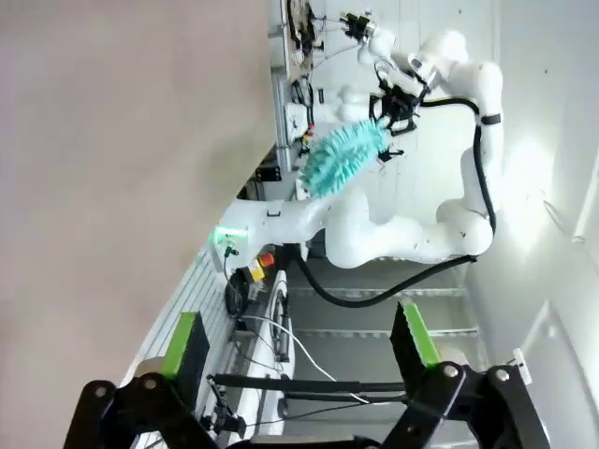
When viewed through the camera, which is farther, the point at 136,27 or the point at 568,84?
the point at 568,84

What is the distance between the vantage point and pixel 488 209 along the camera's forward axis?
79.4cm

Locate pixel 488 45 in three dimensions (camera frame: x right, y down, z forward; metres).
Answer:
(1.976, -1.929, 2.795)

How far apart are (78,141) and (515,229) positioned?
359.1 cm

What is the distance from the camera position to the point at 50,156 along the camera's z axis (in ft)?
0.657

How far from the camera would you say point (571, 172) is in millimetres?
2053

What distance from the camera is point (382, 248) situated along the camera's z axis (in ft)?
2.700

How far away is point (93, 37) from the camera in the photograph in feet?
0.739

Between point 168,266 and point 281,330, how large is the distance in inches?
32.37

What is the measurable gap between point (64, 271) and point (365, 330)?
363.7cm

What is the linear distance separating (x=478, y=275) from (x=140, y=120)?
415.7 cm

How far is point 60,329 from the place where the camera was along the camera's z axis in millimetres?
207

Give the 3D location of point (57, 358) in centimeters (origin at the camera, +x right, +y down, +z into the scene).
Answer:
(-18.5, 9.9, 20.0)

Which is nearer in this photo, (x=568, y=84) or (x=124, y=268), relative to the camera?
(x=124, y=268)

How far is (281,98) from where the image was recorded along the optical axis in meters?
1.713

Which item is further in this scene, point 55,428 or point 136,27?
point 136,27

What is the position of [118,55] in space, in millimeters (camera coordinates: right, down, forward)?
(-175, -169, 266)

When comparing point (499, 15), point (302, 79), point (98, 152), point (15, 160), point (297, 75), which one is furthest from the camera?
point (499, 15)

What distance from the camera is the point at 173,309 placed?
2.127 feet

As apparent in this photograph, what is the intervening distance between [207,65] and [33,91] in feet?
1.090

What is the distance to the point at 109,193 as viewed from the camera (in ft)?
0.900

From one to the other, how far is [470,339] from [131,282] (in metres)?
4.110

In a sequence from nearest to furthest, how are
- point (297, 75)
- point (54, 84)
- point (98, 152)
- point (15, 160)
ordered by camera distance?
point (15, 160) < point (54, 84) < point (98, 152) < point (297, 75)
